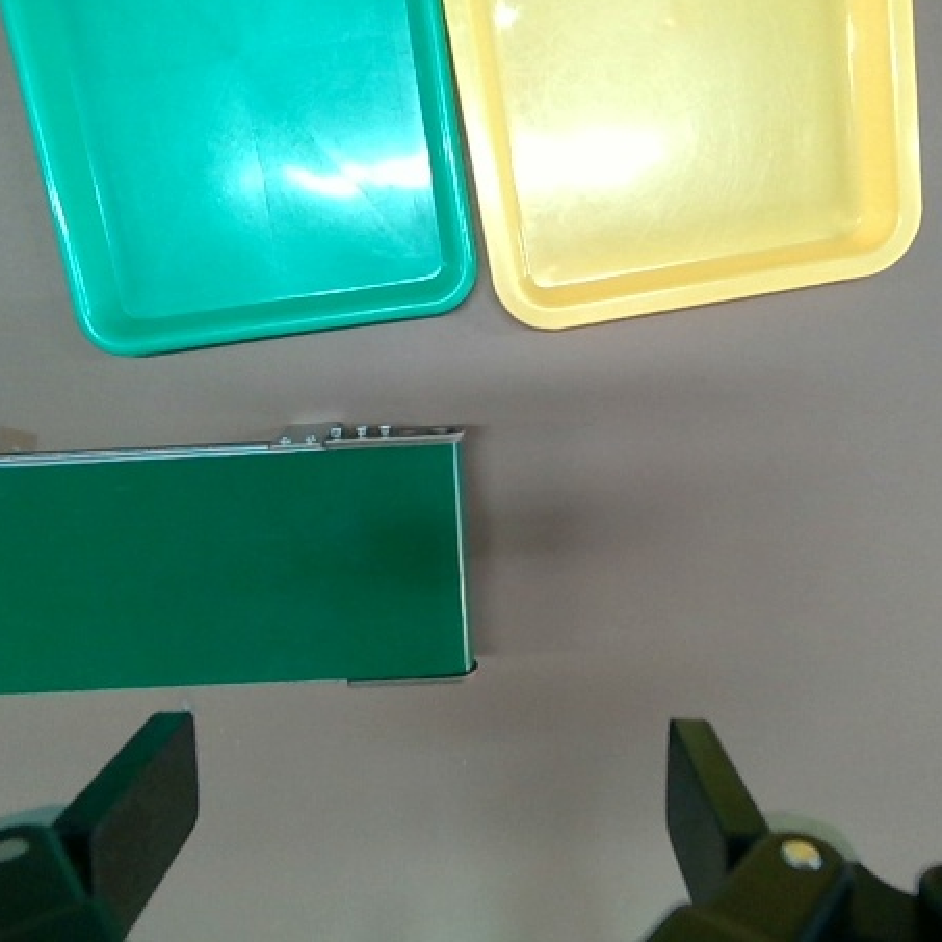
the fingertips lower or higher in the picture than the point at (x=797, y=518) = Lower.
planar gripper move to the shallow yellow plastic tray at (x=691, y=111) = 13.7 centimetres right, 22.6 centimetres up.
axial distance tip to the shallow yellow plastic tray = 35.7 centimetres.
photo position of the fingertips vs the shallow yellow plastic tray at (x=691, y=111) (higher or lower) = Lower.
